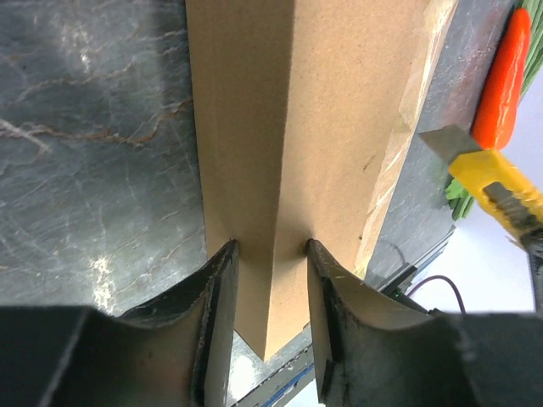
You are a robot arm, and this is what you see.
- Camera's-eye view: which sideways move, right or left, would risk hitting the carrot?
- Right.
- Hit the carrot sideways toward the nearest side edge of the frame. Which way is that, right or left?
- Right.
